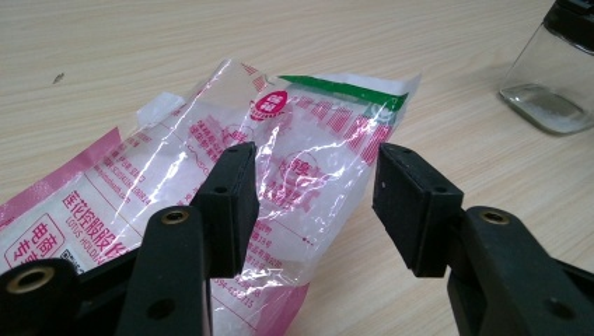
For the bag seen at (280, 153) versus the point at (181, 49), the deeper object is the point at (181, 49).
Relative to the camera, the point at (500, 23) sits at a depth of 39.6 centimetres.
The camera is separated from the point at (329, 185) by 15.3 centimetres.
